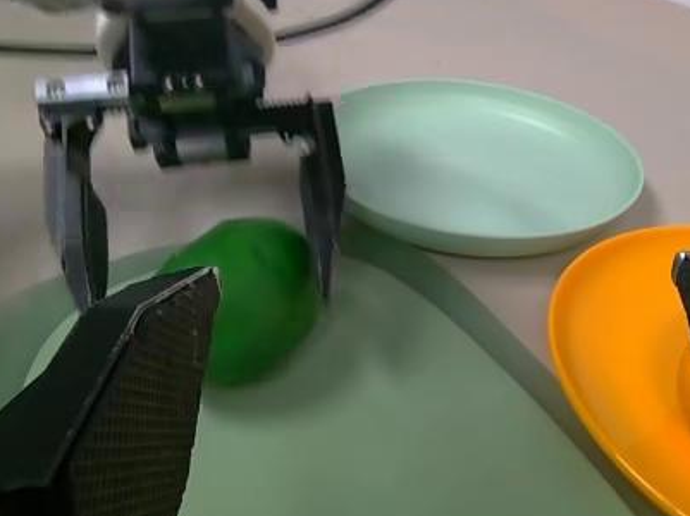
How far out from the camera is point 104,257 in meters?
0.248

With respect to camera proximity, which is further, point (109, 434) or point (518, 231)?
point (518, 231)

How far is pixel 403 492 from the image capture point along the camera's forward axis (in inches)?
8.50

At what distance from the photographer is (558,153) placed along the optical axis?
1.340 ft

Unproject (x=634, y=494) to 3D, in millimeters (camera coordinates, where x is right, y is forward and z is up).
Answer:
(94, 216, -77)

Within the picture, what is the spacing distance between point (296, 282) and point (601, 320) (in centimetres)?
12.7

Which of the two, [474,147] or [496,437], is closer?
[496,437]

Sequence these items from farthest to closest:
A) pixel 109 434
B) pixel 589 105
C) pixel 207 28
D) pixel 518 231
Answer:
1. pixel 589 105
2. pixel 518 231
3. pixel 207 28
4. pixel 109 434

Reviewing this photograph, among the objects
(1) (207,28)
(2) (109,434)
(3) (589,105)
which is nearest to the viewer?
(2) (109,434)

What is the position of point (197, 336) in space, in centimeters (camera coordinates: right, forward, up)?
(-2.0, 9.4, -1.1)

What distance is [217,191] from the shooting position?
35.5 centimetres

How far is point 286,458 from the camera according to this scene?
22.6 cm

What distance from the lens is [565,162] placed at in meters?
0.398

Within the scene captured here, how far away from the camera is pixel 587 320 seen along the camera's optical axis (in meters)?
0.268

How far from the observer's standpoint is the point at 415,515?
21.0 cm

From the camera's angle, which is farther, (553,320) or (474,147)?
(474,147)

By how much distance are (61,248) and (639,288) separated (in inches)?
9.05

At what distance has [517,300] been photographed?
0.293m

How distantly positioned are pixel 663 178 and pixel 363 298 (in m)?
0.225

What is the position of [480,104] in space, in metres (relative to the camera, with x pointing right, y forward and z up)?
(0.092, 0.452, 0.104)

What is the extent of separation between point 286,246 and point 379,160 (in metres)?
0.164

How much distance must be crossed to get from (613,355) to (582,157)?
180 mm

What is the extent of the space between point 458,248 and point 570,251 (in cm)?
5.9
